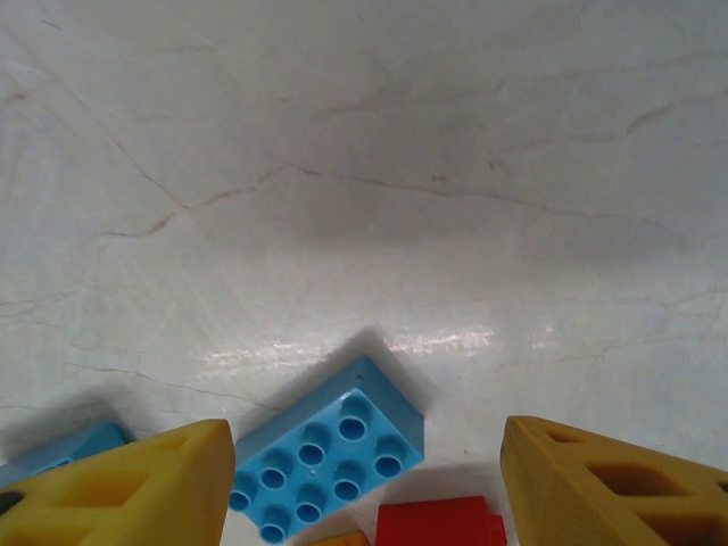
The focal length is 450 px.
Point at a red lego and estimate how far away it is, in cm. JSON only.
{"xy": [453, 522], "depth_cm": 14.9}
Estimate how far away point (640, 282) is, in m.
0.125
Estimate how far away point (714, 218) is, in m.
0.117
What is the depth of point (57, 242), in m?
0.145
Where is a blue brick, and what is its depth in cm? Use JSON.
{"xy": [353, 435], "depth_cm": 12.7}
